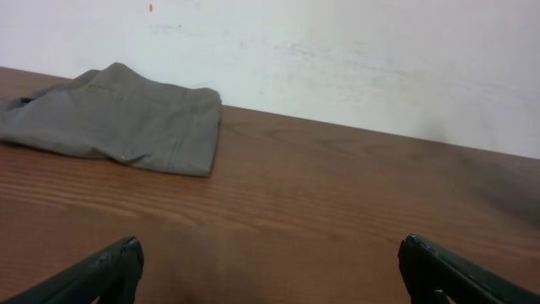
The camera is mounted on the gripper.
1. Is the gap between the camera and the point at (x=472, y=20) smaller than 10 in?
No
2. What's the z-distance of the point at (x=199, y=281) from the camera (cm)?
~25.4 cm
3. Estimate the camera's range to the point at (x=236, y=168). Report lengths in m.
~0.414 m
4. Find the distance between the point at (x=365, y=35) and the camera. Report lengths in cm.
~53.8 cm
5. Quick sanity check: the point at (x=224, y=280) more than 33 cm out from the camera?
No
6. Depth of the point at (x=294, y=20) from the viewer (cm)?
~52.0 cm
